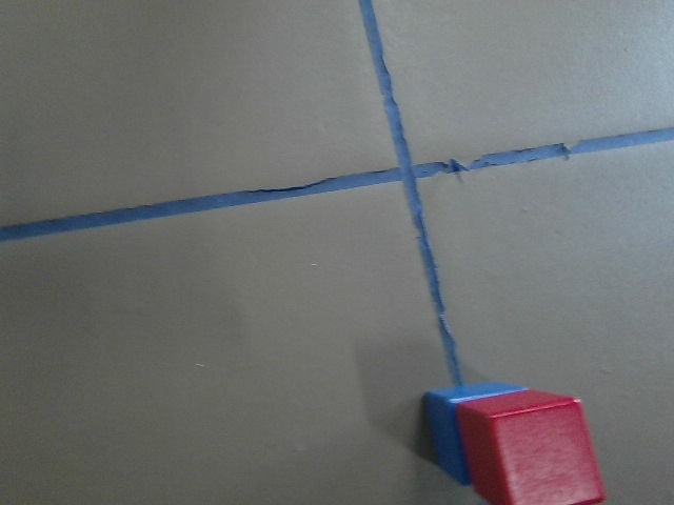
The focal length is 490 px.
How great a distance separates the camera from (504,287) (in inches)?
13.74

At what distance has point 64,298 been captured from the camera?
31.8cm

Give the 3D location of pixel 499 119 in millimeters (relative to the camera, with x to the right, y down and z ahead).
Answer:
(123, -103, 371)

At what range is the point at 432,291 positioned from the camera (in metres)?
0.343

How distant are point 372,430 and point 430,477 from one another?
0.158ft

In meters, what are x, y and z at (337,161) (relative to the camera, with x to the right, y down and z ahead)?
(0.000, -0.068, 0.353)

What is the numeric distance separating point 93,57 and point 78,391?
0.231 m

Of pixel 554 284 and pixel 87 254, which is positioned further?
pixel 554 284

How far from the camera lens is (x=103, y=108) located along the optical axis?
0.342 metres

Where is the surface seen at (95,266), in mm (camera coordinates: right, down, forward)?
(-160, 7, 323)

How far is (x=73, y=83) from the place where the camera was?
1.126 ft

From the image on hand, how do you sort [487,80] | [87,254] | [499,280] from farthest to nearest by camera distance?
[487,80] → [499,280] → [87,254]

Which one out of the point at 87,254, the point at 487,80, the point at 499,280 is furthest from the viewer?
the point at 487,80

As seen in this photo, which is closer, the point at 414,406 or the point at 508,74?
the point at 414,406

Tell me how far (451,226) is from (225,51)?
0.209 metres

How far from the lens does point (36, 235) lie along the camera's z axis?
32.3cm

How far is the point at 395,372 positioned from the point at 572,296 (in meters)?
0.141

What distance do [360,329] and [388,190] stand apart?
10.1 cm

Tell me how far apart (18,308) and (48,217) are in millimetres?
62

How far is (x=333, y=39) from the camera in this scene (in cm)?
36.9

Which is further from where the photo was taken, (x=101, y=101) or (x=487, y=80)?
(x=487, y=80)

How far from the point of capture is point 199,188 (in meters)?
0.340

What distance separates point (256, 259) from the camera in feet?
1.099
